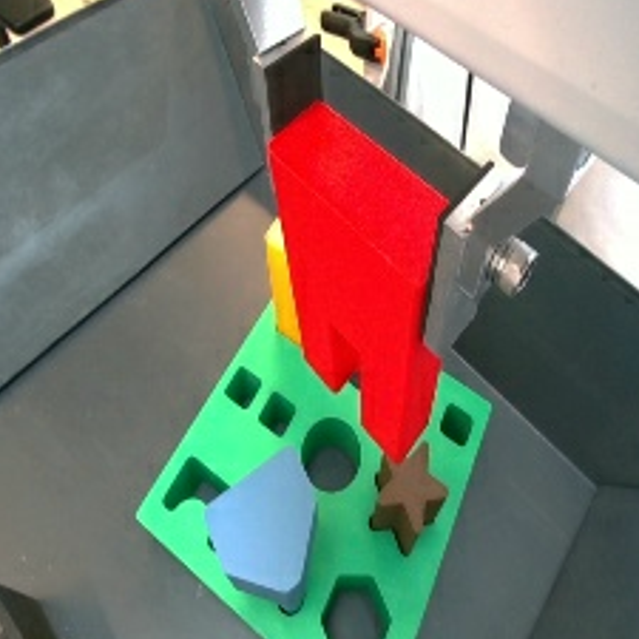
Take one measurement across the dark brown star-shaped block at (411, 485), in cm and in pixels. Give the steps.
Physical size ≈ 6.1 cm
Endpoints: (380, 529), (428, 462)
Apparent size = √((428 - 380)² + (529 - 462)²) = 82 px
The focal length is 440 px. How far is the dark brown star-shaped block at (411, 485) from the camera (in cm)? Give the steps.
Depth = focal length · physical size / apparent size = 440 · 6.1 / 82 = 32.7 cm
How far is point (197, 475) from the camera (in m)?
0.411
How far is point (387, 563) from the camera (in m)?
0.356
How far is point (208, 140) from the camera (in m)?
0.569
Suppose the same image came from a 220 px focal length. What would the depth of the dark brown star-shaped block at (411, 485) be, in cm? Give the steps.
Depth = focal length · physical size / apparent size = 220 · 6.1 / 82 = 16.4 cm
